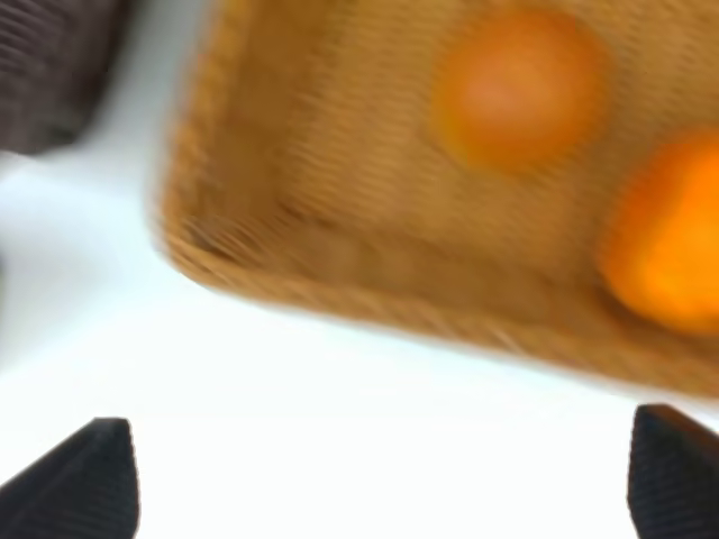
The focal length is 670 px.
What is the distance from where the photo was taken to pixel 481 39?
241 mm

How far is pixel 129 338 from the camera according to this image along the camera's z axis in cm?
31.1

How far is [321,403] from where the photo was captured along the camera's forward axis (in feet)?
1.01

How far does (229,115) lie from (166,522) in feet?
0.61

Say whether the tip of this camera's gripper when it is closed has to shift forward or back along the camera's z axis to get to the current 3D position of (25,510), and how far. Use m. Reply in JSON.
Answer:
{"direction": "back", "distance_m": 0.032}

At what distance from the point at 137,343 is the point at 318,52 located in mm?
154

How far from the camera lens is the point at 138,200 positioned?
0.31m

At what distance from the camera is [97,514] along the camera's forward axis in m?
0.10

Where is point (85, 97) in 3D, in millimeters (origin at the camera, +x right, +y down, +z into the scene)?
(-119, -78, 300)

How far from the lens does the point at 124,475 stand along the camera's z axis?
11.4 cm

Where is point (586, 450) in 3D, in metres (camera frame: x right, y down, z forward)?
(0.102, 0.079, 0.305)

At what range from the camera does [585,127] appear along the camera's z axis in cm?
25.4

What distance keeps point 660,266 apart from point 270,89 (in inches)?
6.52

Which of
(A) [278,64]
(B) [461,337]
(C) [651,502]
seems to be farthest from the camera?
(A) [278,64]

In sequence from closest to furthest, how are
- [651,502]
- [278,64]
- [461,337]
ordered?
1. [651,502]
2. [461,337]
3. [278,64]

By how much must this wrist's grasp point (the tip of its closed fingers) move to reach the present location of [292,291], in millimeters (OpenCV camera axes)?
(-28, -25, 119)

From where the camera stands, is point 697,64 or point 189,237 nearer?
point 189,237

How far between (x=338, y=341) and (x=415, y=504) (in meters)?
0.08

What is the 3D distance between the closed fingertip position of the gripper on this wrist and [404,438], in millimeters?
193

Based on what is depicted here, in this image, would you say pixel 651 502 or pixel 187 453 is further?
pixel 187 453

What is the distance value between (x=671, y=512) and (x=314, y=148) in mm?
222

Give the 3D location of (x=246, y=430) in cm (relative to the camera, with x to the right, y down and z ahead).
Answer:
(-5.1, 7.1, 31.0)

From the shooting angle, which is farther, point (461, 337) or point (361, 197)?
point (361, 197)

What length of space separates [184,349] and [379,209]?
0.11m

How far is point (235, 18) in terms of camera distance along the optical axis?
0.826ft

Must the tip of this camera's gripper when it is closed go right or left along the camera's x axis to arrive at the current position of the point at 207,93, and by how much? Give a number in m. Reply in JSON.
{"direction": "left", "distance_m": 0.059}

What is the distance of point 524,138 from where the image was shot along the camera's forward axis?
24.9 centimetres
